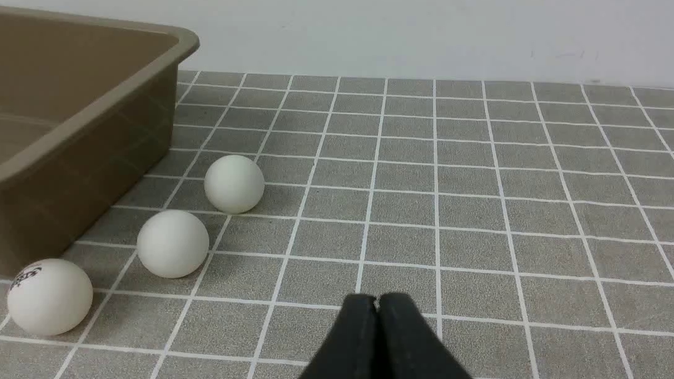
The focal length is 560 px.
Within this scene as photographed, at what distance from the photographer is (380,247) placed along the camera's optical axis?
37.1 cm

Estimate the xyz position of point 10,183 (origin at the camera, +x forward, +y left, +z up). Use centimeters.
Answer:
(28.4, 16.0, 0.3)

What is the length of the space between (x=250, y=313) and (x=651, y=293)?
9.43 inches

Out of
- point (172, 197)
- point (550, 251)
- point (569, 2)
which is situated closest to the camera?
point (550, 251)

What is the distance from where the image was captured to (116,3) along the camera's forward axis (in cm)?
56.7

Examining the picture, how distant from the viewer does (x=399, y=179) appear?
17.13 inches

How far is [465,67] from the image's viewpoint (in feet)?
1.874

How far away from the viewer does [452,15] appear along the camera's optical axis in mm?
538

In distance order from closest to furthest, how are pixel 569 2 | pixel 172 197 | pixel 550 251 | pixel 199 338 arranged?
pixel 199 338 → pixel 550 251 → pixel 172 197 → pixel 569 2

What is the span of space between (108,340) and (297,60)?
13.99 inches

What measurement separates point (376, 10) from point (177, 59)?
0.222 meters

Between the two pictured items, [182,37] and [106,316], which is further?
[182,37]

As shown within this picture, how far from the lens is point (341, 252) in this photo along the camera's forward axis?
368mm

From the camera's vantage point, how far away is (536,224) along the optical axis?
1.274ft

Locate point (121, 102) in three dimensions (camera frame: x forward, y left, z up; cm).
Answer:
(34.8, 13.1, 5.3)

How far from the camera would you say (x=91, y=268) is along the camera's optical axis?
360 mm

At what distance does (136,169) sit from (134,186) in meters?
0.017

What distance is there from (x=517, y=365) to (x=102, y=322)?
229 mm

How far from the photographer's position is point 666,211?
0.399 metres

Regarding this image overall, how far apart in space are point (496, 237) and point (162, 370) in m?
0.222

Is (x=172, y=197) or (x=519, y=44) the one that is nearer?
(x=172, y=197)

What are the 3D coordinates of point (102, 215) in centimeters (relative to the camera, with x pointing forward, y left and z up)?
(40.3, 16.4, -1.8)

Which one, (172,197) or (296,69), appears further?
(296,69)
